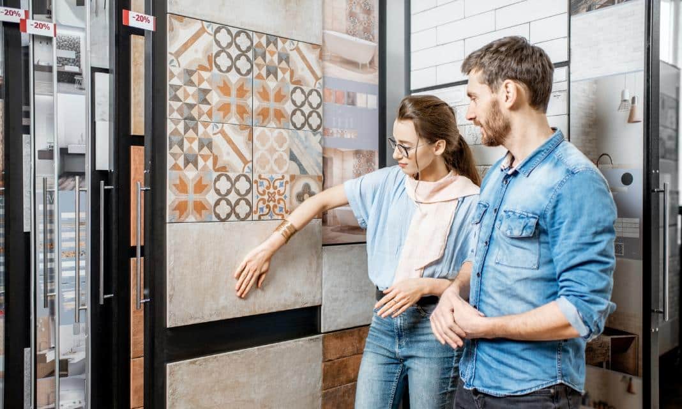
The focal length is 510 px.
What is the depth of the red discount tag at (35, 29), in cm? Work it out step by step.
Edge pixels: (19, 25), (56, 30)
Real size ≈ 13.1 cm
Apparent size = √((56 − 19)² + (30 − 25)²) = 37 px
Depth = focal length × real size ÷ apparent size = 510 × 13.1 ÷ 37 = 180.6 cm
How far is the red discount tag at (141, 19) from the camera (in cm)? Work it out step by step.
Edge pixels: (122, 16), (155, 24)
Real size ≈ 12.1 cm
Apparent size = √((155 − 122)² + (24 − 16)²) = 34 px
Depth = focal length × real size ÷ apparent size = 510 × 12.1 ÷ 34 = 181.5 cm
